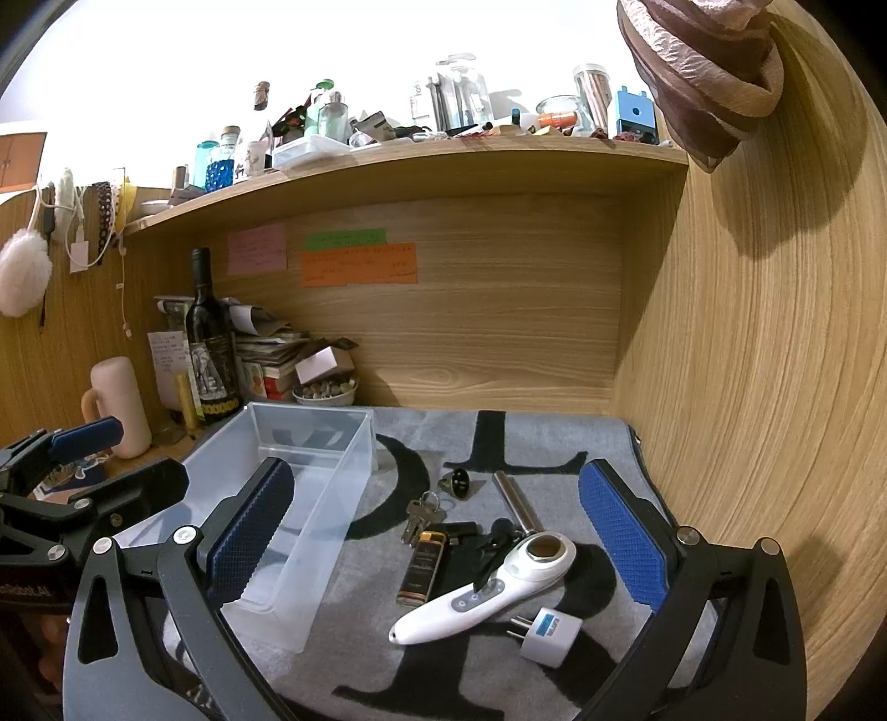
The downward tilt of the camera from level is 17 degrees.
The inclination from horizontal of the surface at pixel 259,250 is 90 degrees.
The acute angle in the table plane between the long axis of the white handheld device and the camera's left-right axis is 24 degrees.
